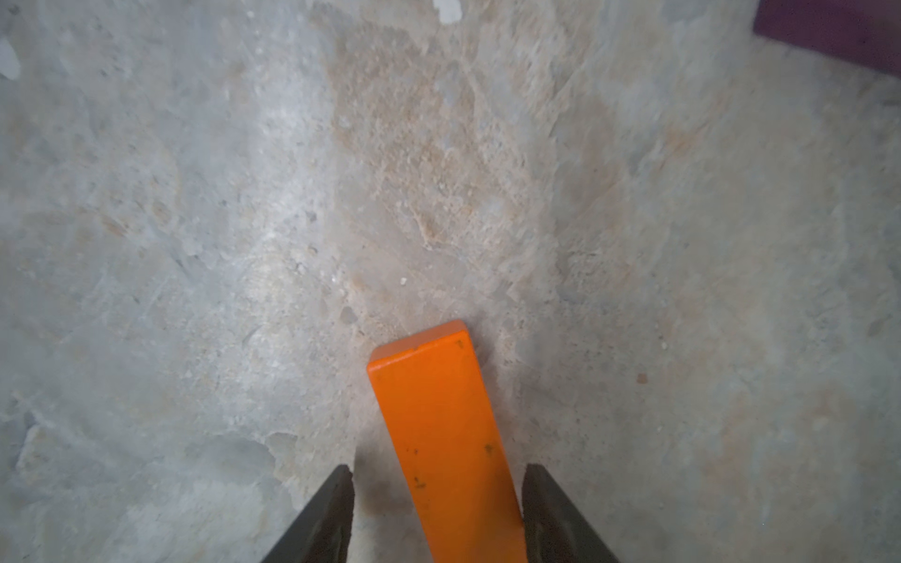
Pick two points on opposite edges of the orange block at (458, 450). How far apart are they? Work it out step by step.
Physical size ≈ 2.8 cm
Opposite edges: (402, 469), (499, 438)
Apparent size = √((499 - 402)² + (469 - 438)²) = 102 px
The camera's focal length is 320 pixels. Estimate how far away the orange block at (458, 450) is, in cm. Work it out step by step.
Depth = focal length · physical size / apparent size = 320 · 2.8 / 102 = 8.8 cm
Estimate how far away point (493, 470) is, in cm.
8.9
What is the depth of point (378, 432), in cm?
10.2
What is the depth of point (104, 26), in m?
0.081
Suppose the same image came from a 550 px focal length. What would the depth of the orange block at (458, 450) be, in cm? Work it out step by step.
Depth = focal length · physical size / apparent size = 550 · 2.8 / 102 = 15.1 cm
